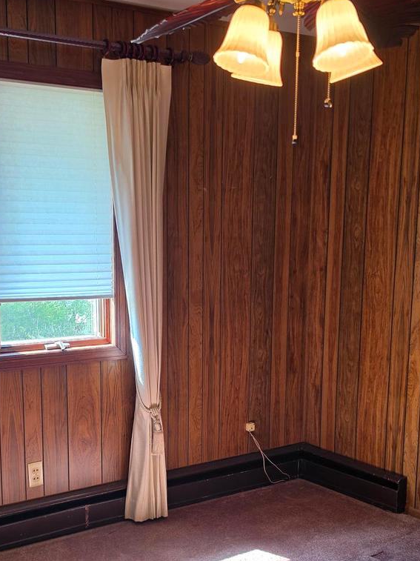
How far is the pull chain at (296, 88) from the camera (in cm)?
183.3
